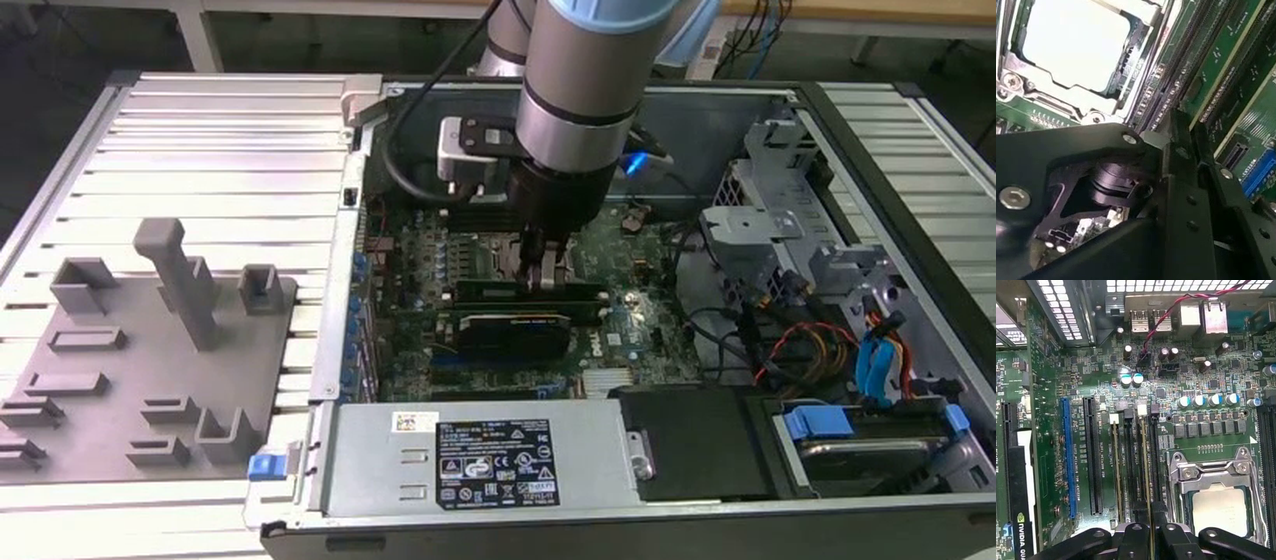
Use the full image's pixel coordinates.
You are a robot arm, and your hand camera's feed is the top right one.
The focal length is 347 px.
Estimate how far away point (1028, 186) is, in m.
0.076
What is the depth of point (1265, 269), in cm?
7.9
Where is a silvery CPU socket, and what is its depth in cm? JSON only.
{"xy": [1083, 27], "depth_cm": 15.5}
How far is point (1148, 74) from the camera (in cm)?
16.8
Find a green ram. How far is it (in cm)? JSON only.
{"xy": [1236, 36], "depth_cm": 14.7}
